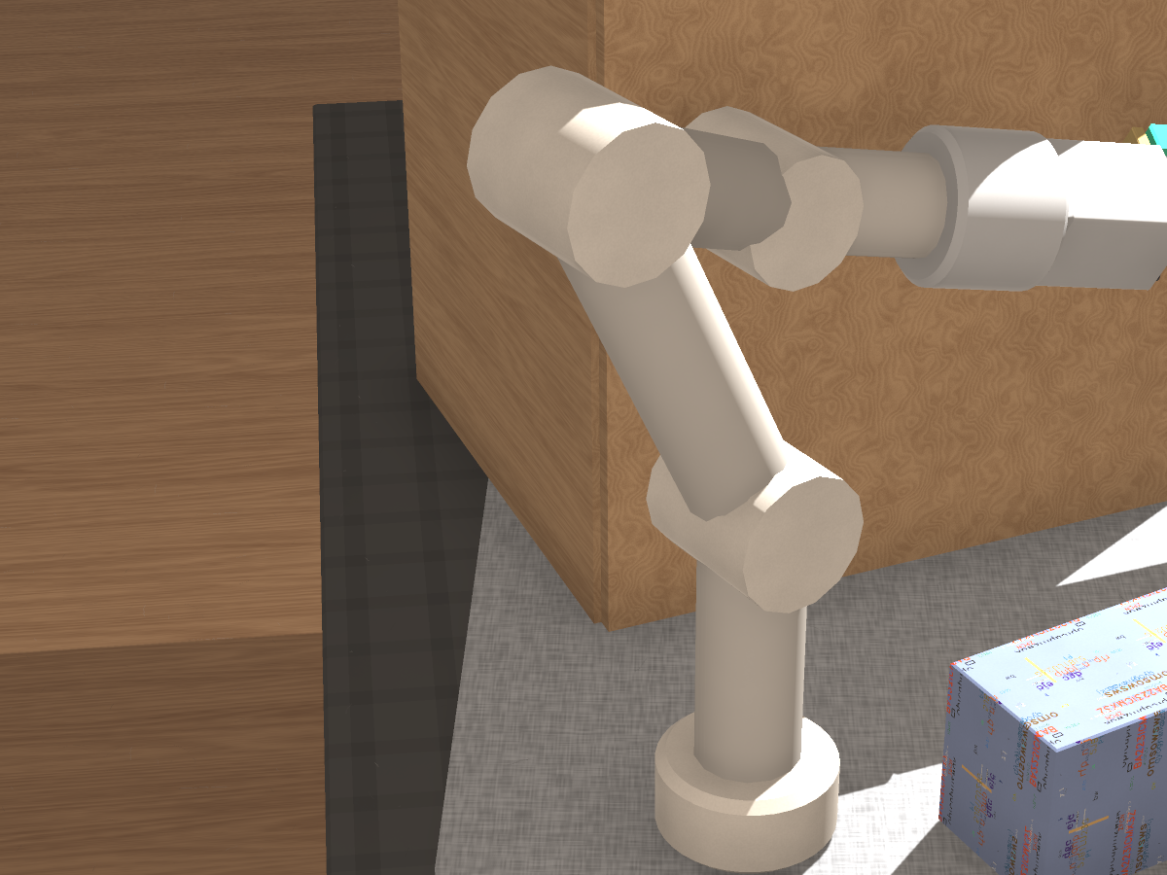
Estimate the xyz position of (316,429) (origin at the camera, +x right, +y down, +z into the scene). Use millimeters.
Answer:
(-297, -9, 2766)

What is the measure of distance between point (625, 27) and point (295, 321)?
2.073 m

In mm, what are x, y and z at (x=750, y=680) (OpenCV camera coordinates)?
(61, 89, 916)

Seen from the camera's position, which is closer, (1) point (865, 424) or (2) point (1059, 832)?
(2) point (1059, 832)

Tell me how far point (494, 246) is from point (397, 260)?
0.304 meters

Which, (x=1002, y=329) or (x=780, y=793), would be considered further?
(x=1002, y=329)

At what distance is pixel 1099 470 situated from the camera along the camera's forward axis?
45.48 inches

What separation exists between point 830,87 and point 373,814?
0.343 metres

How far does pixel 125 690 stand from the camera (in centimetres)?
233.6

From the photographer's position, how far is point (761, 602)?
88.2 cm

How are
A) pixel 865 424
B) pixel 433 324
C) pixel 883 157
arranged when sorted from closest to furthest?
pixel 883 157
pixel 865 424
pixel 433 324

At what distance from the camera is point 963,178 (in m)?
0.953

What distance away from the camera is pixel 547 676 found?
1062mm

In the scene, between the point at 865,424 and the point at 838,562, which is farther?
the point at 865,424

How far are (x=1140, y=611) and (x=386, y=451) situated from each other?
0.416 m

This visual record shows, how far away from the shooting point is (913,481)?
111.6 centimetres

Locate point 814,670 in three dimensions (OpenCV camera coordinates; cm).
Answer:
(9.9, 10.0, 106.3)

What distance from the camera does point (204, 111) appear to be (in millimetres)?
3579

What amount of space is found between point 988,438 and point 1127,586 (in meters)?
0.091

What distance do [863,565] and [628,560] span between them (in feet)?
0.391

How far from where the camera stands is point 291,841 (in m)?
2.139

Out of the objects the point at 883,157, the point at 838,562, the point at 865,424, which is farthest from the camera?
the point at 865,424

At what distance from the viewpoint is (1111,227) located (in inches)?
38.59
